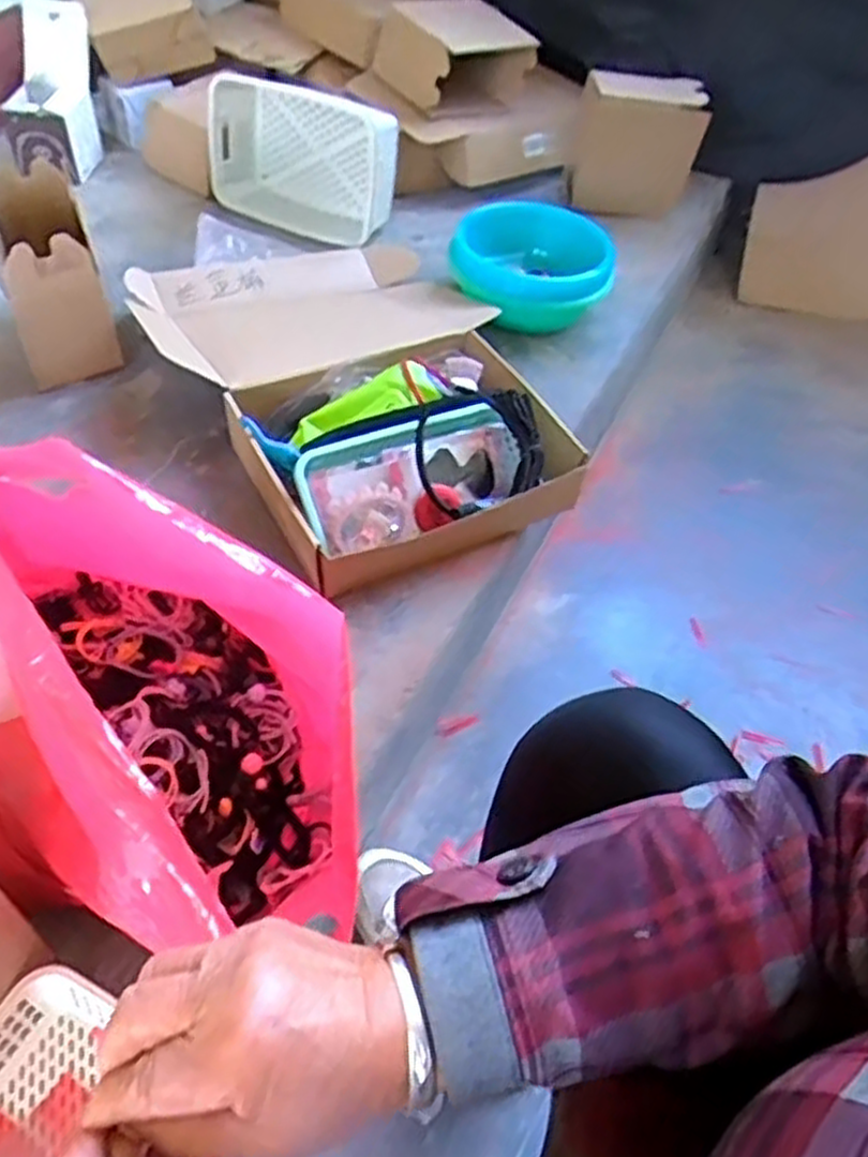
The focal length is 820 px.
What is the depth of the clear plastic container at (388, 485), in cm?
86.5
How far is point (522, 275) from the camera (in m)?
1.147
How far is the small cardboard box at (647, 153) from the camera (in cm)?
154.3
